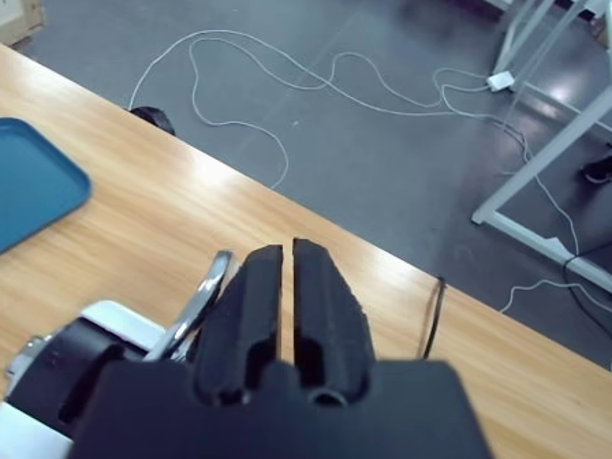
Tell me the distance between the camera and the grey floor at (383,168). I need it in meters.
1.86 m
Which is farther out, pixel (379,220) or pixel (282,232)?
Pixel (379,220)
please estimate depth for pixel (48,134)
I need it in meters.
0.52 m
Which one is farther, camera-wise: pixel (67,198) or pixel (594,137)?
Pixel (594,137)
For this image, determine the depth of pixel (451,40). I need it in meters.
2.79 m
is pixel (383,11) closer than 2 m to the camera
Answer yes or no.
No
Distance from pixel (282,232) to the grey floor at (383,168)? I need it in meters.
1.40 m
